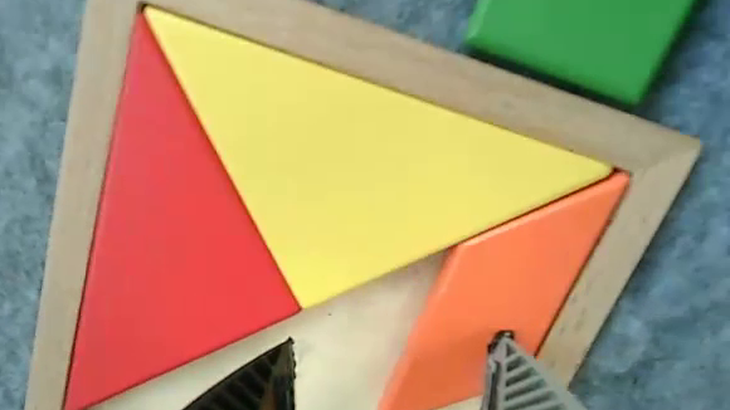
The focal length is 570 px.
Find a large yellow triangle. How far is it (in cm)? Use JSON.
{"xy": [353, 176], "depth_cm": 11.5}
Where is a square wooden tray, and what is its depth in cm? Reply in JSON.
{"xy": [428, 76], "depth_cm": 10.9}
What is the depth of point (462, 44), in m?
0.114
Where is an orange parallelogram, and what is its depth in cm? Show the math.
Pixel: (504, 289)
Endpoints: (442, 267), (550, 326)
Span in the image = sqrt((550 - 442)**2 + (326 - 267)**2) = 123 px
Physical span ~ 2.7 cm
Distance = focal length * physical span / span in the image = 570 * 2.7 / 123 = 12.5 cm
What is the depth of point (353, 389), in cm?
14.2
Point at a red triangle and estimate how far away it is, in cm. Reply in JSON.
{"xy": [178, 252], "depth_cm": 12.5}
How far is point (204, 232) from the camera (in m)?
0.123
